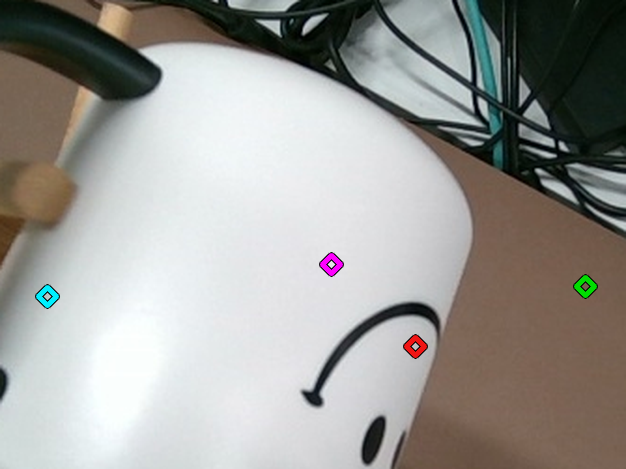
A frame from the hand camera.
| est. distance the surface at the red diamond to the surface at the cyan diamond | 5.9 centimetres |
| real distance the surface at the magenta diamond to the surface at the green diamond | 38.4 centimetres |
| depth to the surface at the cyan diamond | 11.0 centimetres |
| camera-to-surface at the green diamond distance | 45.7 centimetres |
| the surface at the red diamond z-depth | 12.5 centimetres |
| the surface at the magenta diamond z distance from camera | 11.6 centimetres |
